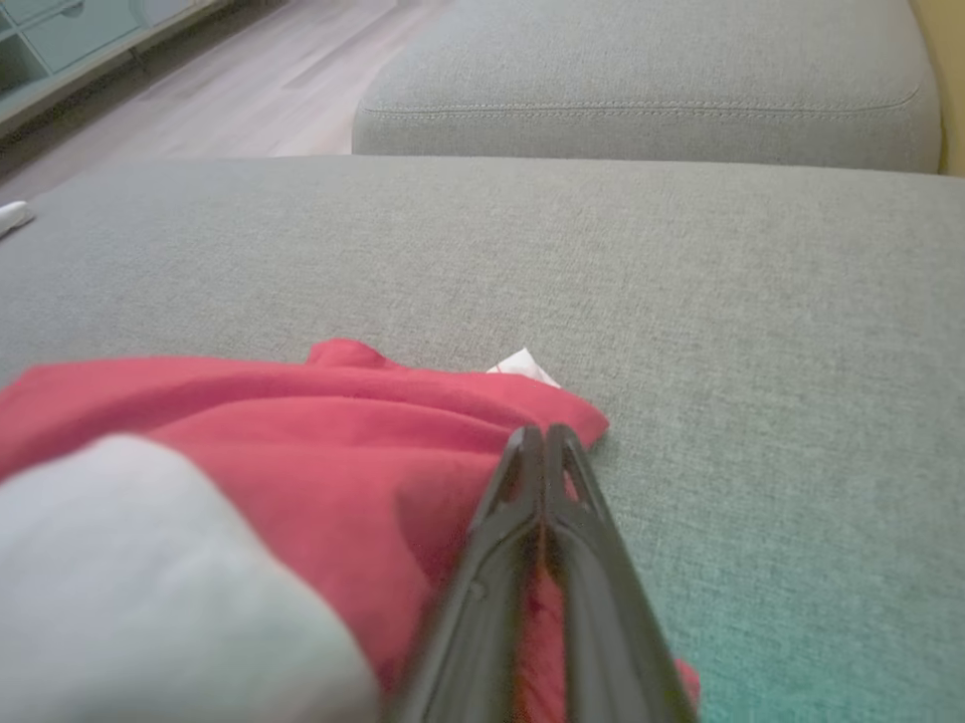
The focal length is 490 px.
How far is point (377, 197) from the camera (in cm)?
29.0
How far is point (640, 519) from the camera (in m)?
0.14
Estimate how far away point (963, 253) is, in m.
0.19
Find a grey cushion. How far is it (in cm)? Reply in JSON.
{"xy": [757, 81], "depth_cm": 38.6}
